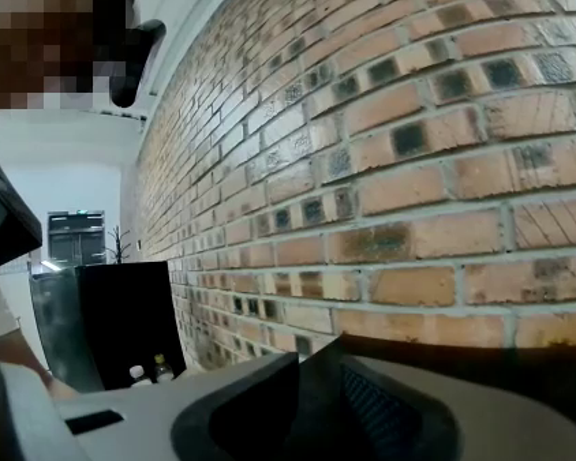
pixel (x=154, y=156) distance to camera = 133 centimetres
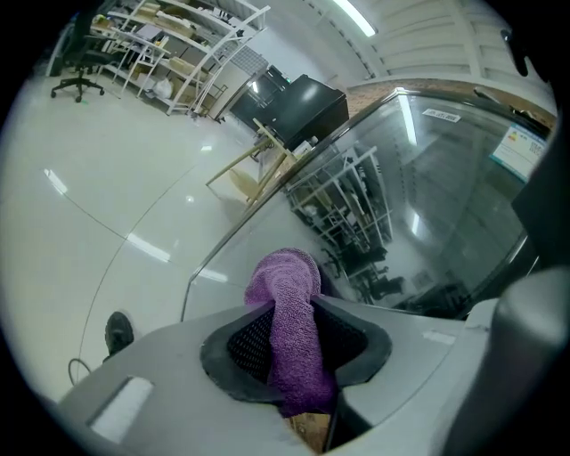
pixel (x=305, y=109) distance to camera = 64 centimetres
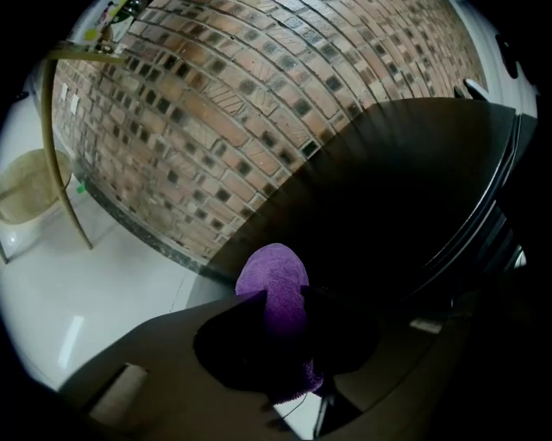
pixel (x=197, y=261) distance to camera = 59 centimetres
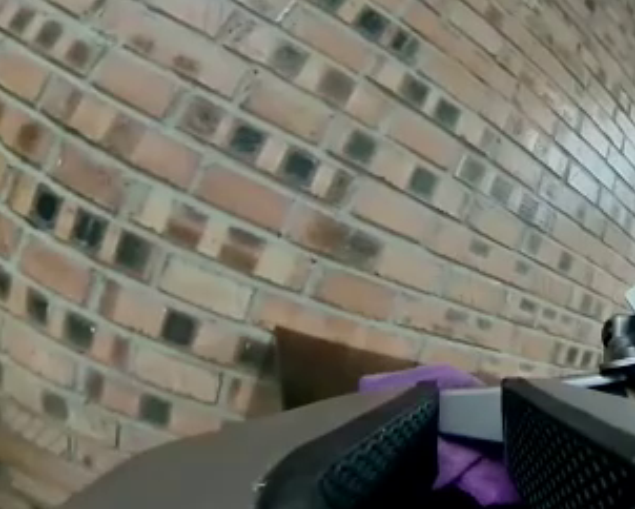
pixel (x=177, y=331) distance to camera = 43 centimetres
